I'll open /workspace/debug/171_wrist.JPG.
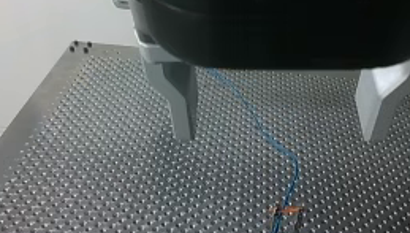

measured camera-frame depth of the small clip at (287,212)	0.498 m.
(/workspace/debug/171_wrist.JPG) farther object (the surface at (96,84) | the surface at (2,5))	The surface at (2,5).
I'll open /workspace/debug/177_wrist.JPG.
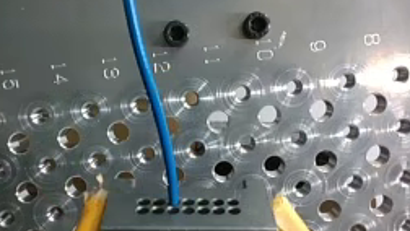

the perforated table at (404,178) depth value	0.197 m.
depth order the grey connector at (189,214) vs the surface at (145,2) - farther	The surface at (145,2).
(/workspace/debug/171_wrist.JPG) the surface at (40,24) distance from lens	1.641 m.
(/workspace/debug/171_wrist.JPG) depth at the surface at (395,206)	0.728 m.
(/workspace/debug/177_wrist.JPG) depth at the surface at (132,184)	0.195 m.
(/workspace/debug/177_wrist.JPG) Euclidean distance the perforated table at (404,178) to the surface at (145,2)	0.122 m.
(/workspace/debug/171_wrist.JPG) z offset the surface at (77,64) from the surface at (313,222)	0.357 m.
